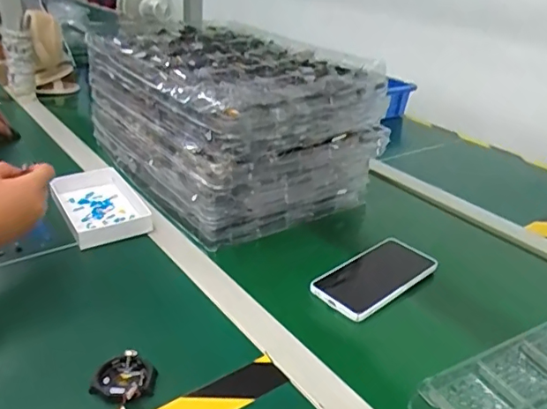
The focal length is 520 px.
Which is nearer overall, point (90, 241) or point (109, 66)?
point (90, 241)

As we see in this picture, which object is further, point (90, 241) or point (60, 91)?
point (60, 91)

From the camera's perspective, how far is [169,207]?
75.2 cm

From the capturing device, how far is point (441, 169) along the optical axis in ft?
3.71

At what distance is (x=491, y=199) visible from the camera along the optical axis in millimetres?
1094

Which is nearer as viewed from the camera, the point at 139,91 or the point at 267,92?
the point at 267,92

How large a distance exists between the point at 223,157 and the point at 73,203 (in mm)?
249

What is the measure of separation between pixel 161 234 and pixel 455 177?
0.69 metres

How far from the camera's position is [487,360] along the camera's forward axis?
511 millimetres

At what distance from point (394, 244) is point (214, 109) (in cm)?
29.9

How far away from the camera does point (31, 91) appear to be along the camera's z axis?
1235mm

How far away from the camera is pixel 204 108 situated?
64.2 centimetres

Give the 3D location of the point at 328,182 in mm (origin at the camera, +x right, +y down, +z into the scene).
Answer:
(85, -33, 796)

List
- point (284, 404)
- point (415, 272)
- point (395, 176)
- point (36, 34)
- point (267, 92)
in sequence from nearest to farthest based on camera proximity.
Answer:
point (284, 404) < point (415, 272) < point (267, 92) < point (395, 176) < point (36, 34)

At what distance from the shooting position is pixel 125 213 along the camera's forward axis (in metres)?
0.75

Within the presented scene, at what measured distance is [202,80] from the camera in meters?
0.77

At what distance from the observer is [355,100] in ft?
2.52

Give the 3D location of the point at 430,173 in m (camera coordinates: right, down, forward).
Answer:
(0.346, -0.069, 1.142)

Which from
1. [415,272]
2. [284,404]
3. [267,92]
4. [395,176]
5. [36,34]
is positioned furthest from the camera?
[36,34]

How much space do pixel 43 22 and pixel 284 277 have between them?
889mm

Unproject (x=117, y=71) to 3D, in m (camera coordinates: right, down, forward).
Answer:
(-0.273, -0.232, 0.905)

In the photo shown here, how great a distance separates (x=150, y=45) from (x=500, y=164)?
73.6 centimetres

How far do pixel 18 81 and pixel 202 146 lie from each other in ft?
2.31
